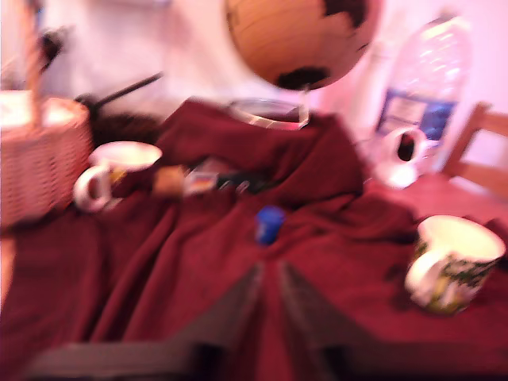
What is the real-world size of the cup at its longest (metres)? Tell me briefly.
0.119 m end to end.
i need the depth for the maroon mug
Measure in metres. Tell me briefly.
Looks like 0.445 m.
